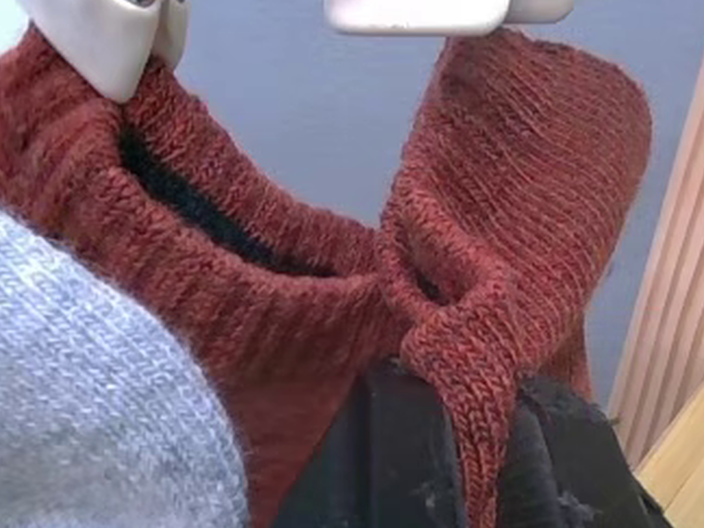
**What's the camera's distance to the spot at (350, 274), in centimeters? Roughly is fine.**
approximately 10 cm

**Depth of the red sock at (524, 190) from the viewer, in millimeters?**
approximately 99 mm

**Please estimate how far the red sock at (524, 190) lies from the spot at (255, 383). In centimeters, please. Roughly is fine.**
approximately 4 cm

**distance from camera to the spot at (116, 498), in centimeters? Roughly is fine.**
approximately 9 cm

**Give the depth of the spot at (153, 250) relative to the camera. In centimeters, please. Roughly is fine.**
approximately 9 cm

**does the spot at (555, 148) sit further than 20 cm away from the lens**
nope

